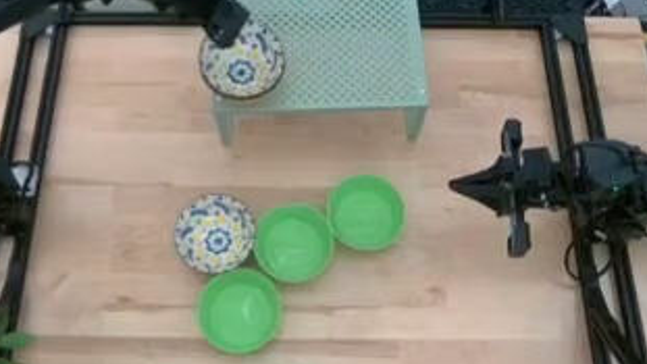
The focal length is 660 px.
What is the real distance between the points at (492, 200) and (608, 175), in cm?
16.1
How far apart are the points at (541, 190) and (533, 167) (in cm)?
2.9
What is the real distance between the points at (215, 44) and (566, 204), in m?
0.495
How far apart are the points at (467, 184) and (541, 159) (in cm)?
10.9
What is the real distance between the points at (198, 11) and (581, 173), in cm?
52.0
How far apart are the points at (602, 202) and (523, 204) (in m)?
0.097
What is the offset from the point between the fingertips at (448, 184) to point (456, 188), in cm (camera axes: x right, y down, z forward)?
1.0, 0.5, -0.6
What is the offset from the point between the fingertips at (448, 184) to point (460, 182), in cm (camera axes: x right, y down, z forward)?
1.5, -0.4, -0.8
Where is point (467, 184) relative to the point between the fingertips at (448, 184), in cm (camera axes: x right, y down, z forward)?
2.2, -0.1, -1.3
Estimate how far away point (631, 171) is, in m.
0.776
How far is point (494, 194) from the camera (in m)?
0.865
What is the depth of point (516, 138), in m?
0.885
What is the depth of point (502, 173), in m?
0.872
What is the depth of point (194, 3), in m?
0.824
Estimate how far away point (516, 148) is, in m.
0.906
